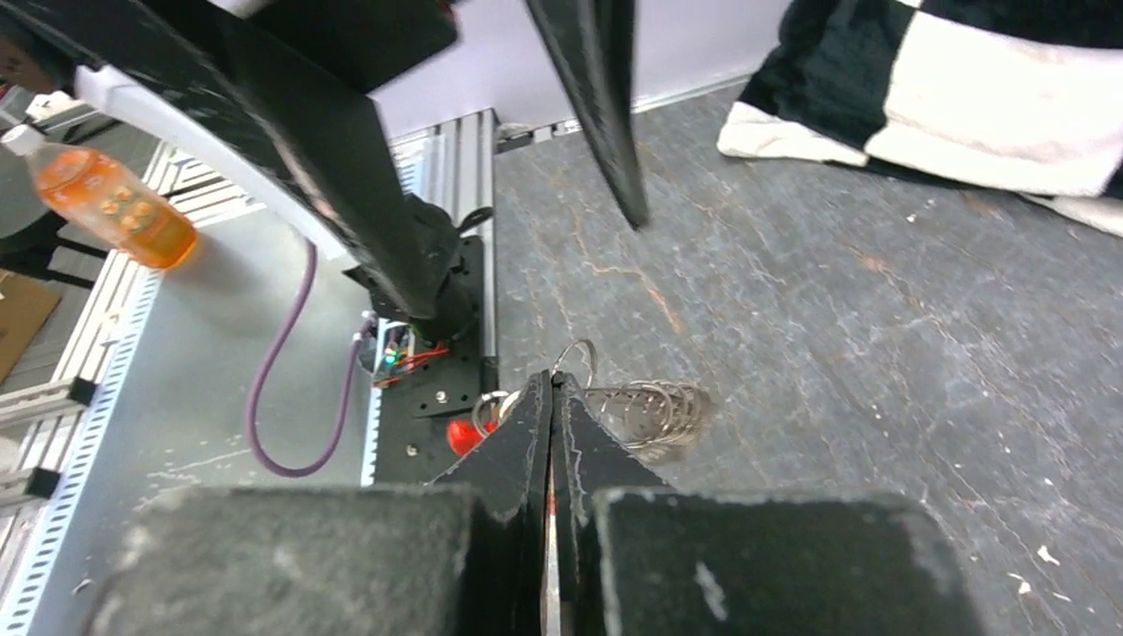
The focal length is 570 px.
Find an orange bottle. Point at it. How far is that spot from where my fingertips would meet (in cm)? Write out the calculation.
Where the fingertips would meet: pixel (552, 384), depth ≈ 15.0 cm
Orange bottle: pixel (113, 206), depth ≈ 66.0 cm
Forward = object depth − fingertip depth = 66.0 − 15.0 = 51.0 cm
Right of the fingertips ≈ -51.7 cm
Down from the fingertips ≈ -14.9 cm
Straight-line distance = √(forward² + right² + down²) = √(51.0² + (-51.7)² + (-14.9)²) = 74.1 cm
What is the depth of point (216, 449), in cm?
57.1
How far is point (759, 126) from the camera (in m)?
0.559
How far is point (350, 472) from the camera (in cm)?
51.2
